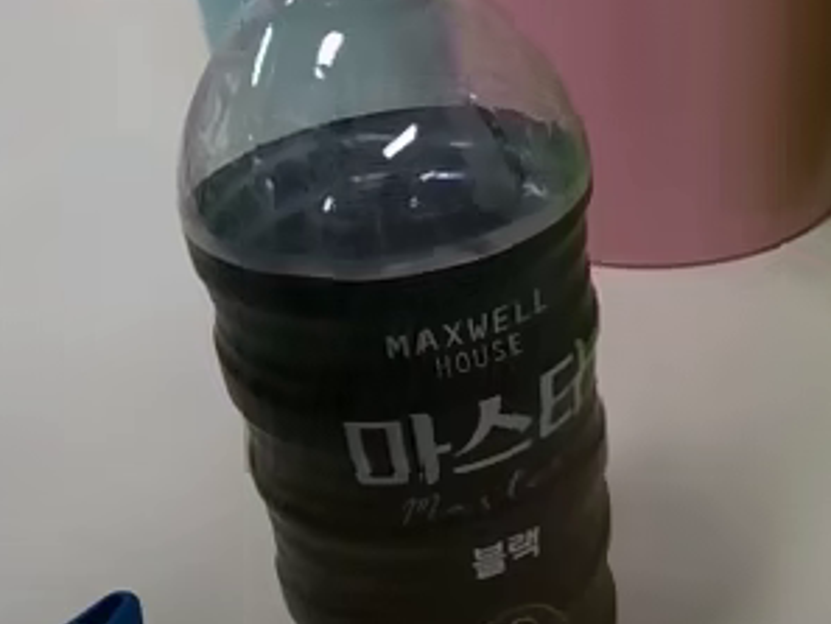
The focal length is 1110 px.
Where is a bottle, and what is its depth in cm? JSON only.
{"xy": [387, 228], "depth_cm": 15.9}
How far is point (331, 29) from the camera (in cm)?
15.8
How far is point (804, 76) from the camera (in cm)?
37.4
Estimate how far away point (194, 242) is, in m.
0.171
